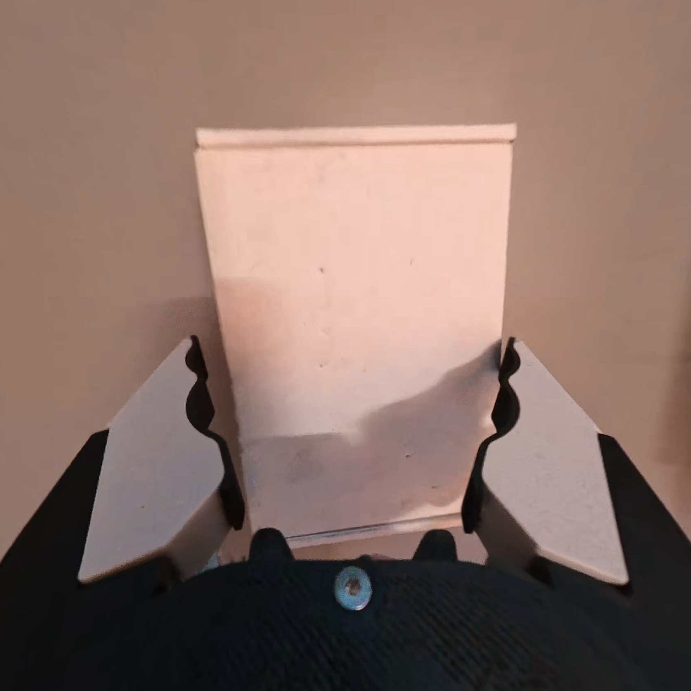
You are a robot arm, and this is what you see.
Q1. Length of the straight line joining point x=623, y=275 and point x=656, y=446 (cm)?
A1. 12.0 cm

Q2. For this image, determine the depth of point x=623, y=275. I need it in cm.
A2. 18.4 cm

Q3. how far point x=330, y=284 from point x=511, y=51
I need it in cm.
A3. 14.5 cm

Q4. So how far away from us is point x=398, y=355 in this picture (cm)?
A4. 12.4 cm

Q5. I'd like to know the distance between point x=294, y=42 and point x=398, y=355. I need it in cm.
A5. 14.1 cm

